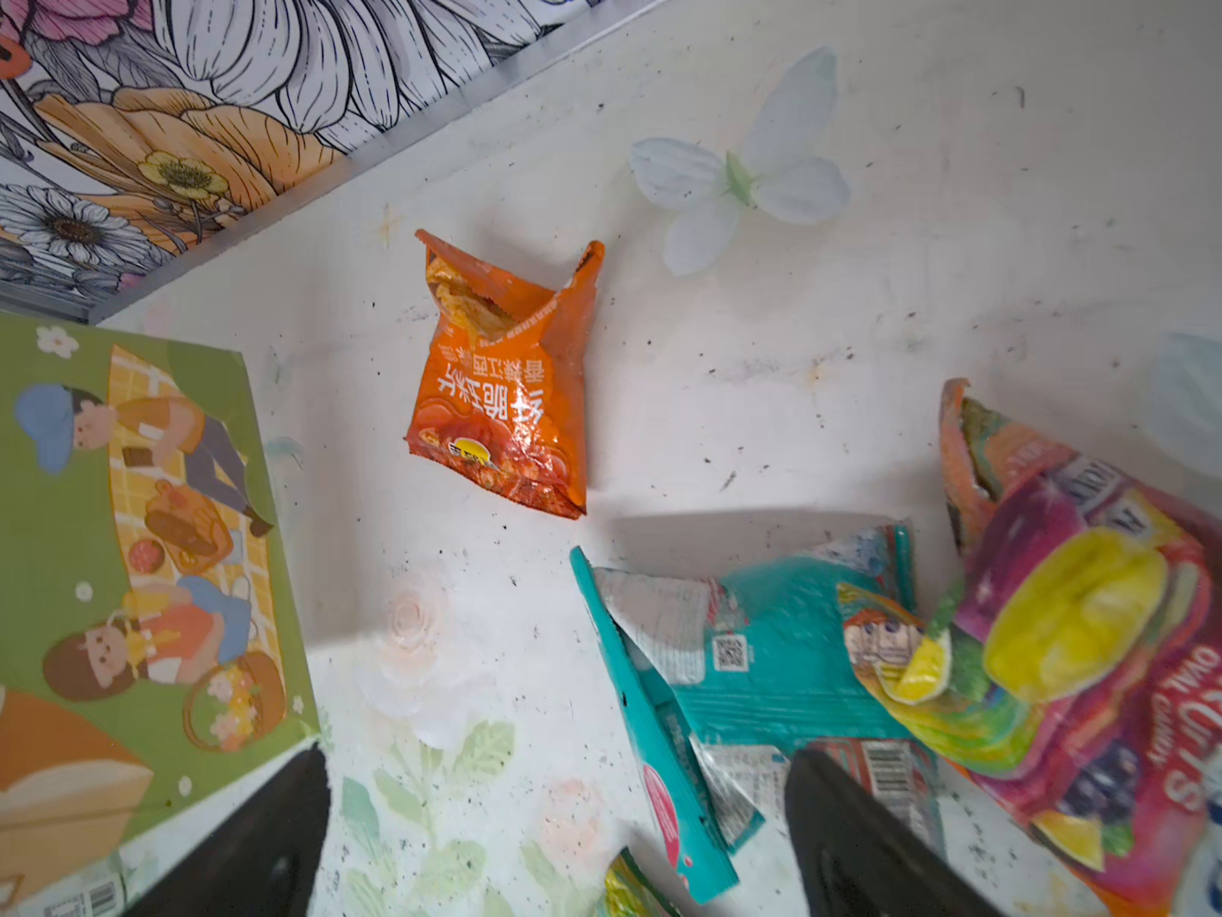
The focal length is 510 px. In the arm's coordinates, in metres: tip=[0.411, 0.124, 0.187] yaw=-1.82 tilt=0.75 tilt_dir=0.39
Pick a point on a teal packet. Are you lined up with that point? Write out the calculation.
Teal packet: pixel (737, 685)
Where the gripper would land if lowered straight down: (697, 660)
Gap right in the image ≈ 0.013 m
Gap up in the image ≈ -0.008 m
Image right, in the arm's axes = (cos(yaw), sin(yaw)) = (cos(-1.82), sin(-1.82)) = (-0.247, -0.969)
Image up, in the arm's axes = (-sin(yaw), cos(yaw)) = (0.969, -0.247)
Move = gap right · image right + gap up · image up = 0.013 · (-0.247, -0.969) + (-0.008) · (0.969, -0.247) = (-0.011, -0.011) m
Target = tip + move = (0.411, 0.124) + (-0.011, -0.011) = (0.400, 0.113) m
Length of the move = √((-0.011)² + (-0.011)²) = 0.016 m
Lined up (within 0.02 m)? 0.016 < 0.02, so yes
